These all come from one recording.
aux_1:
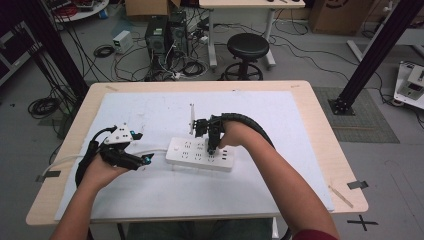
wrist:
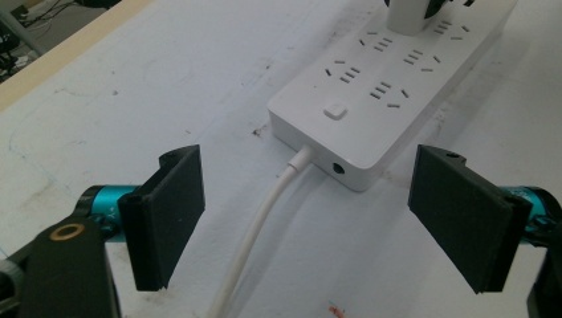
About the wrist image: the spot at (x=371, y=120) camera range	18.3 centimeters.
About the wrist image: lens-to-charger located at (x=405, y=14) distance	21.5 centimeters.
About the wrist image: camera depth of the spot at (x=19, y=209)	21.7 centimeters.
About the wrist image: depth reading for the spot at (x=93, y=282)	5.2 centimeters.
